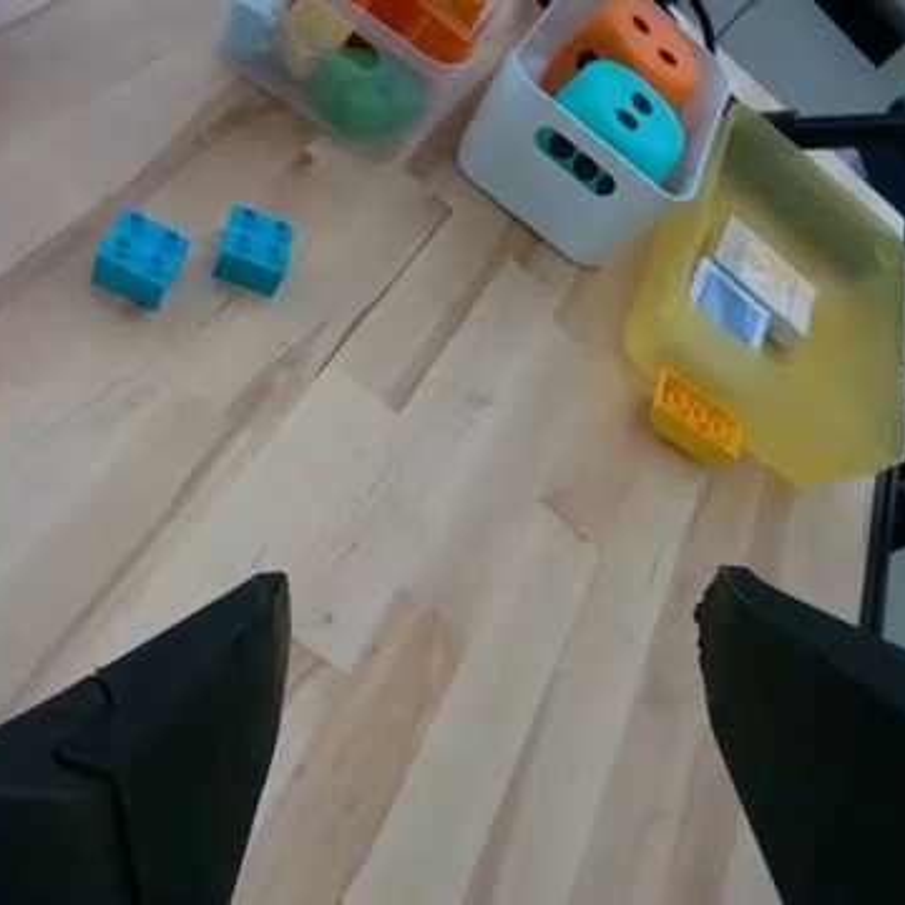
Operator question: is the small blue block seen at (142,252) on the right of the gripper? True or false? False.
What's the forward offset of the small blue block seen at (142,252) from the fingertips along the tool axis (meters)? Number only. 0.27
